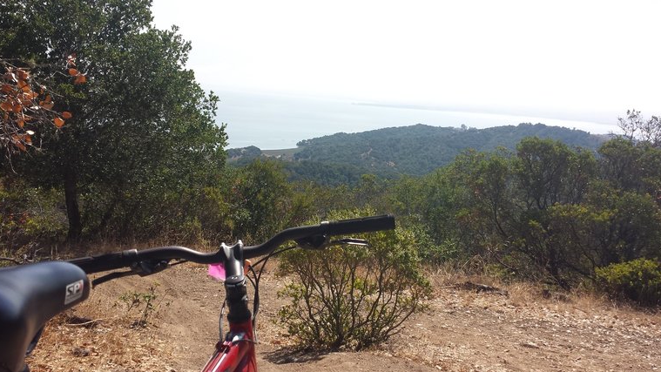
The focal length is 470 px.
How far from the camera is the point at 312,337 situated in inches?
188

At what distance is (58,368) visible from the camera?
3.34 m

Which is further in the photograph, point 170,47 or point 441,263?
point 441,263

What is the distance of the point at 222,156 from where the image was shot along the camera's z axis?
1042 centimetres

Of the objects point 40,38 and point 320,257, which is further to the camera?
point 40,38

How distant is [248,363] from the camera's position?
5.43ft

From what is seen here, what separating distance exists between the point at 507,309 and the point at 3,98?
705 cm

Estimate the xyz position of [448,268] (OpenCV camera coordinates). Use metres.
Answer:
(2.45, 1.72, 9.86)

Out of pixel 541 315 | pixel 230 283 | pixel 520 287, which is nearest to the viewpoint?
pixel 230 283

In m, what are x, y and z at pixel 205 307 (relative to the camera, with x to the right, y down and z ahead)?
(-1.70, 1.66, 6.47)

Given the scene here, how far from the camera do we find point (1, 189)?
8.31 metres

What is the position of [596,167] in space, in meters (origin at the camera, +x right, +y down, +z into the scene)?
(6.89, -0.47, 12.27)

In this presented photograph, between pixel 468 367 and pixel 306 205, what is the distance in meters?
7.97

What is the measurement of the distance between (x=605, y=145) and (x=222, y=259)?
13464 millimetres

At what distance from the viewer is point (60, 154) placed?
789cm

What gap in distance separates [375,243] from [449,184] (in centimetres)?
1350

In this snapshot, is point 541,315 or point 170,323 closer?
point 170,323

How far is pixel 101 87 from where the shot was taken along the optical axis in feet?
26.5

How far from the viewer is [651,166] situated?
11808mm

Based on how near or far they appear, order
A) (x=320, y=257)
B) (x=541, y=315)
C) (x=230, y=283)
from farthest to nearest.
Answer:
(x=541, y=315)
(x=320, y=257)
(x=230, y=283)

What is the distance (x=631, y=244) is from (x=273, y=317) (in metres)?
8.30

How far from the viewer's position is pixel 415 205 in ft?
63.4

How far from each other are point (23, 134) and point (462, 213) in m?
11.3
